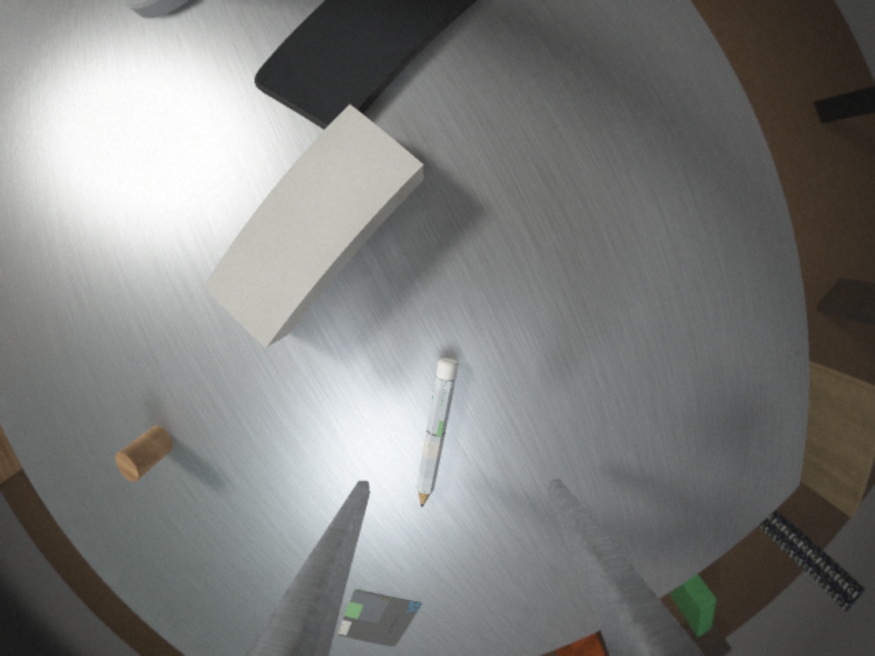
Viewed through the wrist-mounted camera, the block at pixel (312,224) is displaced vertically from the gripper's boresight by 11.2 centimeters up.
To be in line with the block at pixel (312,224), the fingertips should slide 6.2 centimeters to the left.
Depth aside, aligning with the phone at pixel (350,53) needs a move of 5.4 centimeters to the left and 20.6 centimeters up.
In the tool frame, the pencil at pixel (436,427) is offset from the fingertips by 1.0 centimeters to the left, 1.2 centimeters up and 3.9 centimeters forward.
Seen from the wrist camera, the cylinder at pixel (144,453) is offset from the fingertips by 19.1 centimeters to the left.
